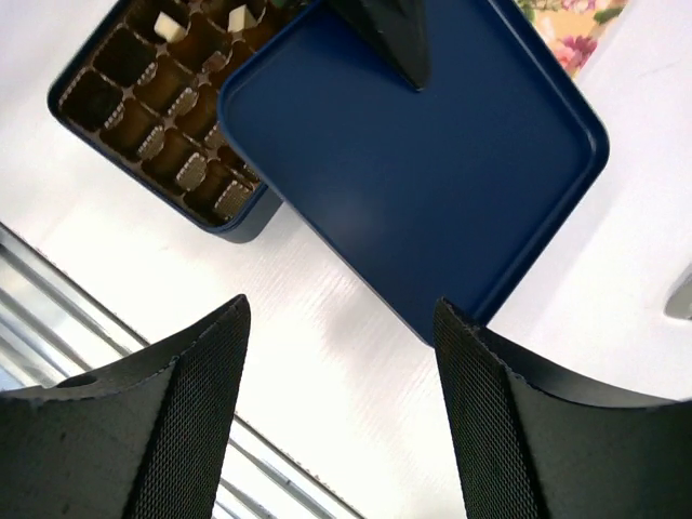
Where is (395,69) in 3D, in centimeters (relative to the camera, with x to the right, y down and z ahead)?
(2.6, -10.3, 22.8)

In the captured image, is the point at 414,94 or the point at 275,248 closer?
the point at 414,94

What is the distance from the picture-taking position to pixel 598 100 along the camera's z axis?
0.353 meters

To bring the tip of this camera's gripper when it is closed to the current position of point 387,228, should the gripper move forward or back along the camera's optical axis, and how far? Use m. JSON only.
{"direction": "forward", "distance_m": 0.075}

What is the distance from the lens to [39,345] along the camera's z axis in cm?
35.7

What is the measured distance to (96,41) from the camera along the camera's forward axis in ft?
1.070

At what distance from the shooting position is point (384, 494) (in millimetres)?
331

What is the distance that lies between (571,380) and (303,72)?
0.186 meters

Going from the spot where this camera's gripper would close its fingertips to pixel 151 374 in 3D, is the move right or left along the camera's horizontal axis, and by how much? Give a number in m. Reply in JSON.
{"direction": "left", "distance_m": 0.034}

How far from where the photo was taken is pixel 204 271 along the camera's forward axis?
35.7 centimetres

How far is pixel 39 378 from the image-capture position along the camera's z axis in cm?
35.3

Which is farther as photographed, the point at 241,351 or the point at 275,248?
the point at 275,248

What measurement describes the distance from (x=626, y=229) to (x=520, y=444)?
0.337 metres

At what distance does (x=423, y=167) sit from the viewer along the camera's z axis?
0.233 m

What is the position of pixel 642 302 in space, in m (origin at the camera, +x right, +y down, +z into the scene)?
(0.236, 0.035, 0.335)

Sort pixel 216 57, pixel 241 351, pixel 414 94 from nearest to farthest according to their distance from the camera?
pixel 241 351 → pixel 414 94 → pixel 216 57

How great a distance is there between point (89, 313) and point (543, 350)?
378 mm

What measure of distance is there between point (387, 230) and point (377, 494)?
0.744 feet

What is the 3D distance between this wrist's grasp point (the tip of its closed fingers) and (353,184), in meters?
0.090

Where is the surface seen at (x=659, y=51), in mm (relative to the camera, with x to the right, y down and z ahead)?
(263, -176, 355)

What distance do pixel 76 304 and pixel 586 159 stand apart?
1.344 feet

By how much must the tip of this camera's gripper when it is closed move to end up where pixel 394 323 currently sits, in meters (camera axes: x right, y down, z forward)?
(0.041, 0.035, 0.195)

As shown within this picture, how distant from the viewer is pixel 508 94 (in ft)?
0.830

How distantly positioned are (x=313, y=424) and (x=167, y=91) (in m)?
0.300

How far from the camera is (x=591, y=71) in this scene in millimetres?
356

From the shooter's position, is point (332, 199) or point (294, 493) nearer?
point (332, 199)

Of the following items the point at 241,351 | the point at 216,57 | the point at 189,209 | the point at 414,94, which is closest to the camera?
the point at 241,351
